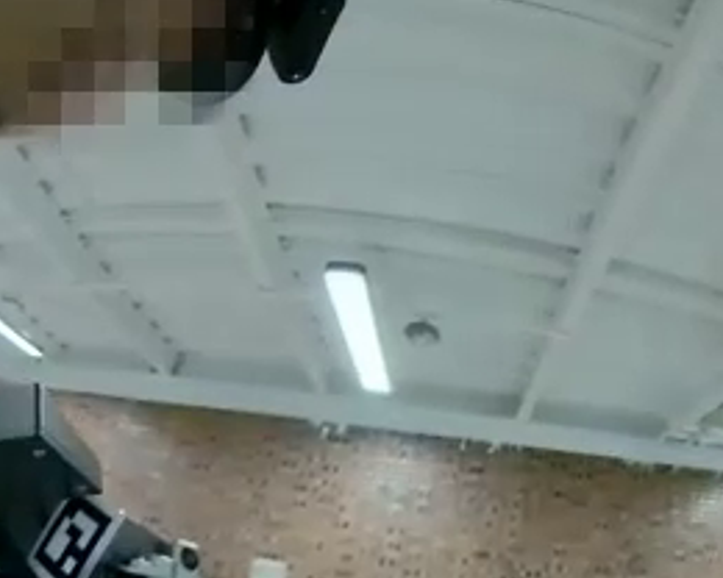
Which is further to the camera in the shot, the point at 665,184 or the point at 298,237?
the point at 298,237

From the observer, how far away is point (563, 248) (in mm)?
2721

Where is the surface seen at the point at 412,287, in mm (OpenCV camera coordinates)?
(396, -17, 3459)

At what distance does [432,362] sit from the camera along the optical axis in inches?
167.50

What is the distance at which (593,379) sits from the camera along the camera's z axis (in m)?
3.643

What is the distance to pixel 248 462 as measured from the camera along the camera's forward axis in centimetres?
445.7

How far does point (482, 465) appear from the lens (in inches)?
158.79

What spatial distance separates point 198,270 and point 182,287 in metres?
0.407

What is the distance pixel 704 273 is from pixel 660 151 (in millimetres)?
1206

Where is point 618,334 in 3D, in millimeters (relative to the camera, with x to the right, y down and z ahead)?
(2073, 263, 3061)

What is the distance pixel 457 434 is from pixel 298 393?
182.5 centimetres

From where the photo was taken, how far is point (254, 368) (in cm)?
519.3

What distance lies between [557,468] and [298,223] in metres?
3.447

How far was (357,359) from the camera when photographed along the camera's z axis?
339.5 centimetres

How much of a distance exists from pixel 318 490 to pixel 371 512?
0.606 m

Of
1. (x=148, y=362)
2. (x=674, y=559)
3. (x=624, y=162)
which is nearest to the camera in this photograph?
(x=624, y=162)

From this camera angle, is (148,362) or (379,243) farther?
(148,362)

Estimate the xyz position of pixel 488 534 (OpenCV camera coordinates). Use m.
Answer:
(1.130, 2.398, 3.543)

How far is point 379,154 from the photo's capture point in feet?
8.690

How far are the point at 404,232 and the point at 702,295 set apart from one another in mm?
2197

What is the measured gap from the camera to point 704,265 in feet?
7.492

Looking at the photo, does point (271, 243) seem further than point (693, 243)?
Yes

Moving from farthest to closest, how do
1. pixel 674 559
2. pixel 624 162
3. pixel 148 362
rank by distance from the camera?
pixel 148 362
pixel 674 559
pixel 624 162
